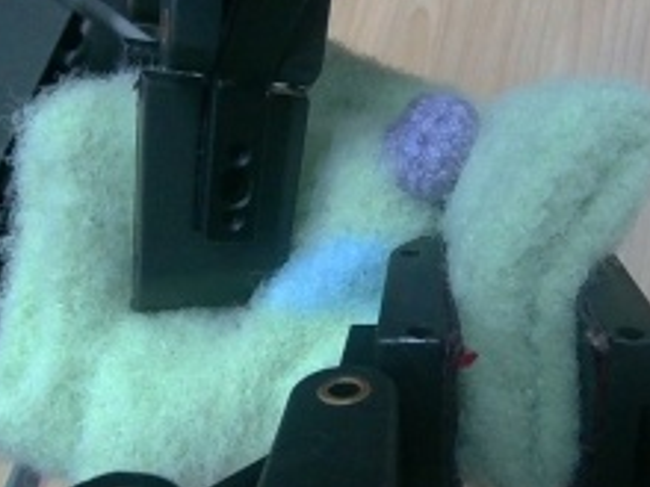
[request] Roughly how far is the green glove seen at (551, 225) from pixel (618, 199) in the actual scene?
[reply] My estimate is 1.0 cm.
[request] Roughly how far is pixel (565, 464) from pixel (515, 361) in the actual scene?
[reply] My estimate is 1.4 cm.
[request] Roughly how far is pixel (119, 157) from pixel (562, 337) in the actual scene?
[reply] My estimate is 8.1 cm.
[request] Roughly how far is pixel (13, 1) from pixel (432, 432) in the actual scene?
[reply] My estimate is 182.1 cm.
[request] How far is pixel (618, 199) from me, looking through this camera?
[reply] Somewhere near 8.1 cm.
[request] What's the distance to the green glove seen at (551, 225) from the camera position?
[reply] The depth is 8.0 cm.
